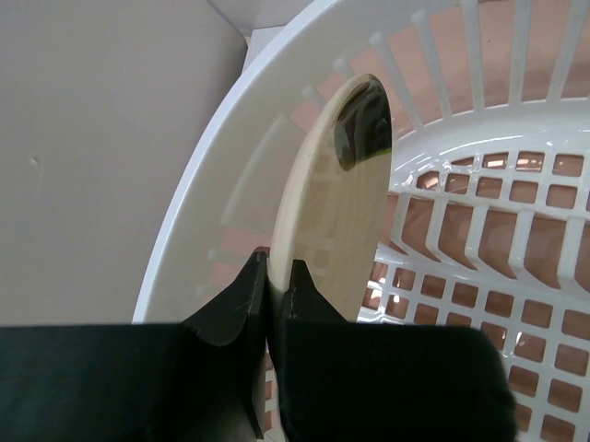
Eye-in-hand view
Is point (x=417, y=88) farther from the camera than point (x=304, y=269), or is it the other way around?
point (x=417, y=88)
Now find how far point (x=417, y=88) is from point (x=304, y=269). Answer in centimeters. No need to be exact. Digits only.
16
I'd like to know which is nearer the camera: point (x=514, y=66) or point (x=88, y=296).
point (x=514, y=66)
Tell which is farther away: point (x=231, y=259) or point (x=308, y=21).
point (x=231, y=259)
